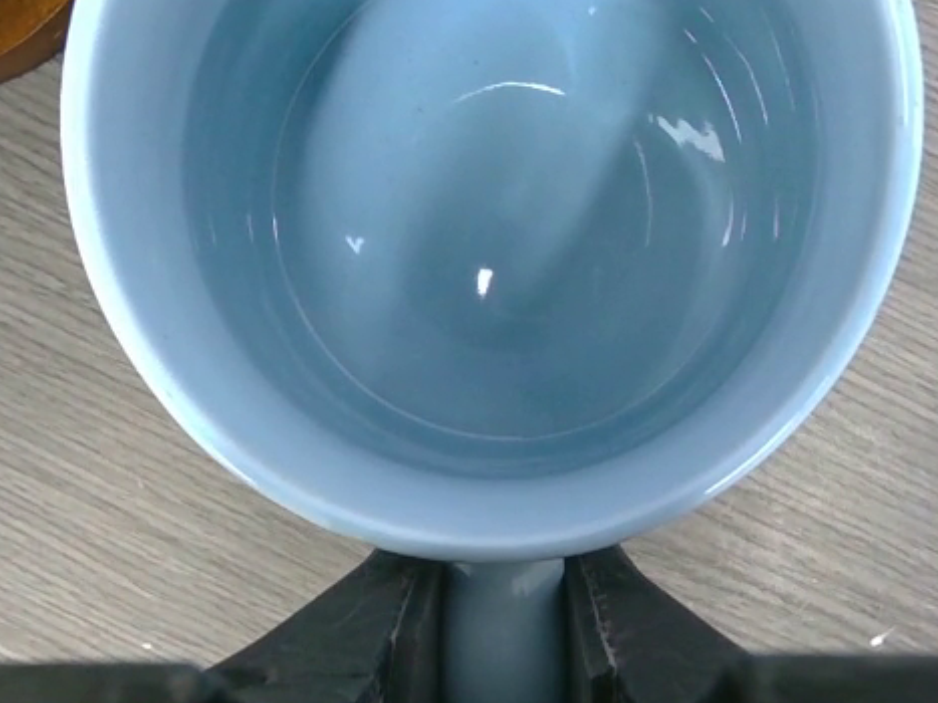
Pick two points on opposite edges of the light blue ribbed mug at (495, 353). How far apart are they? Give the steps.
Physical size ≈ 7.7 cm
Edges: (129, 353), (852, 353)
Apparent size = 852 − 129 = 723 px
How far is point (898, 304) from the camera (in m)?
0.18
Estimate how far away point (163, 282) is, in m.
0.10
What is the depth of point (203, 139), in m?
0.11
